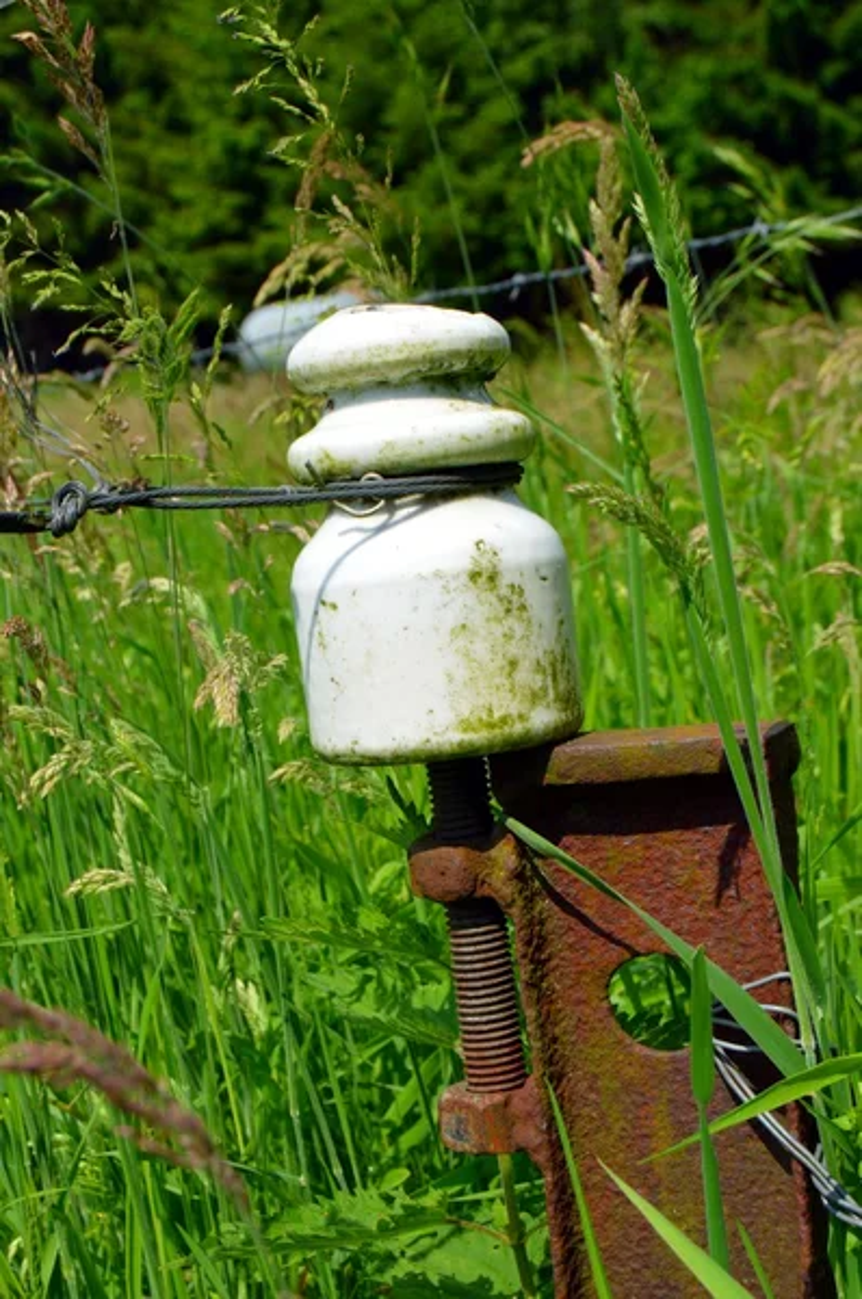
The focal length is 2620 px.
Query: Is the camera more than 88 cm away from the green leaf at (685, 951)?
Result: Nope.
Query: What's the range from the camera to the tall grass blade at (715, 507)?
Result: Around 59.1 cm.
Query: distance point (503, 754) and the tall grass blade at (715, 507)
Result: Around 13.0 cm.
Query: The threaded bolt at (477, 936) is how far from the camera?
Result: Around 70.6 cm.
